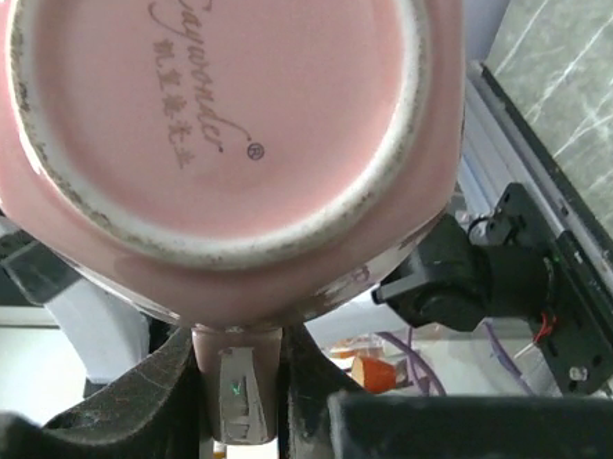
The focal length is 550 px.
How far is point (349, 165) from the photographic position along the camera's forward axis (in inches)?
3.26

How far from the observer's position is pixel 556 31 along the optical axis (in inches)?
19.21

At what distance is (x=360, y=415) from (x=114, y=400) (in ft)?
0.203

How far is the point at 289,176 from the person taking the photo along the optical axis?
0.083 metres

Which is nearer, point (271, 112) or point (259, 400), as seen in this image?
point (271, 112)

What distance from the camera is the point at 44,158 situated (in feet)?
0.262

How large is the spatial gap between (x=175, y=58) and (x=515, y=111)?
0.526m

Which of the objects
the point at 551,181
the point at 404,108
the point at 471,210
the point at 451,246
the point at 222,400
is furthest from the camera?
the point at 471,210

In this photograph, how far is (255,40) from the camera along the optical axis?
0.274 feet

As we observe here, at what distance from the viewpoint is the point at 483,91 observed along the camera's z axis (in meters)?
0.607

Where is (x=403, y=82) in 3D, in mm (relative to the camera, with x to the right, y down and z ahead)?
(14, -22, 81)

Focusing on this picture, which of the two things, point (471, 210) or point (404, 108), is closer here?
point (404, 108)

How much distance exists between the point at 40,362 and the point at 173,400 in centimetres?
259.0

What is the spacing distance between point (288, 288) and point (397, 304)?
352mm

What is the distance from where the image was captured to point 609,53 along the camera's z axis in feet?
1.398

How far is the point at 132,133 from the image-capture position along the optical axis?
83 millimetres

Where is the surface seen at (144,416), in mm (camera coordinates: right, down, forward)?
(-23, 27, 75)

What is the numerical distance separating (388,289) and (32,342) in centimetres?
247.3

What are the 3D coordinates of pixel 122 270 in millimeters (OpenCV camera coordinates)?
(-29, 6, 83)

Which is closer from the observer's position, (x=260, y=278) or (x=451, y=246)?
(x=260, y=278)

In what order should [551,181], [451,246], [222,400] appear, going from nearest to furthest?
[222,400] < [451,246] < [551,181]

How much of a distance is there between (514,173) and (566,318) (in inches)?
6.32

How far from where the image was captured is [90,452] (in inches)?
1.60
